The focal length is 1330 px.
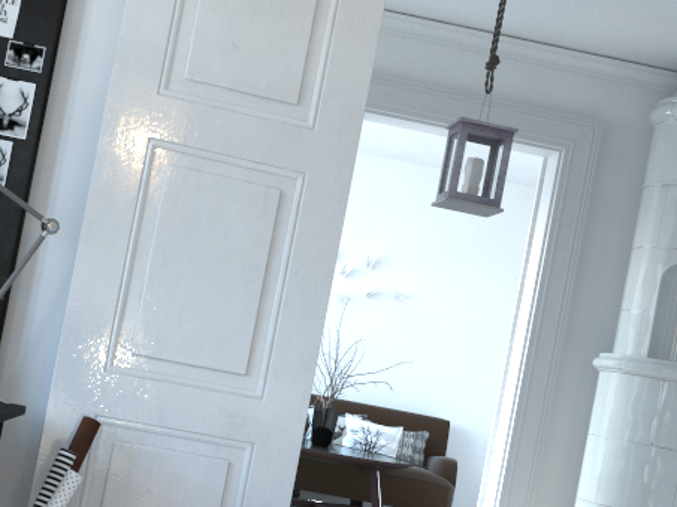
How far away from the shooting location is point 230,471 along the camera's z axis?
3.41 meters

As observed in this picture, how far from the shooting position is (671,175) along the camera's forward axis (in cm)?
638

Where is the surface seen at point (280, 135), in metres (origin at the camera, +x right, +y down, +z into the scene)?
(-0.15, -0.31, 3.48)

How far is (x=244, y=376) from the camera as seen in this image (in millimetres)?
3429

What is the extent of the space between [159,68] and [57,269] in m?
0.60

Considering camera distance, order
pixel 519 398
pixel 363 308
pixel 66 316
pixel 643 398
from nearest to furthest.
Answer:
1. pixel 66 316
2. pixel 643 398
3. pixel 519 398
4. pixel 363 308

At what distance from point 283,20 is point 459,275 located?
7.37 meters

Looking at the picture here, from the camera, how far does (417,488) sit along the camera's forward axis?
9.59 m

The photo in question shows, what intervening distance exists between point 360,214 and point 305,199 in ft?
23.7

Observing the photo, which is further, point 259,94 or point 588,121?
point 588,121

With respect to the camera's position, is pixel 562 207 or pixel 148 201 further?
pixel 562 207

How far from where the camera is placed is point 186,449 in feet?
11.1

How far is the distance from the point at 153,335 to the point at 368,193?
741 centimetres

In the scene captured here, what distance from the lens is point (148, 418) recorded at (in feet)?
11.0

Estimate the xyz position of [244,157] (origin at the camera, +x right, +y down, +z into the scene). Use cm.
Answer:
(-24, -25, 345)

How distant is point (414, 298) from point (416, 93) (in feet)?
13.7

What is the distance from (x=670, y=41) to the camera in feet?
20.7

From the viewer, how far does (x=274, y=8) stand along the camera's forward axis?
3.49 meters

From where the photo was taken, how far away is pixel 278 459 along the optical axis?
3.43 m

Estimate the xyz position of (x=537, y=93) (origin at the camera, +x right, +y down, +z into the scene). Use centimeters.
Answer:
(100, -80, 680)

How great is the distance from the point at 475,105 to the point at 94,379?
3.77 m

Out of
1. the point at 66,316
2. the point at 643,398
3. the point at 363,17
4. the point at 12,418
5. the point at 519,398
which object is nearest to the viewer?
the point at 12,418

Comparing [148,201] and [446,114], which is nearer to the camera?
[148,201]
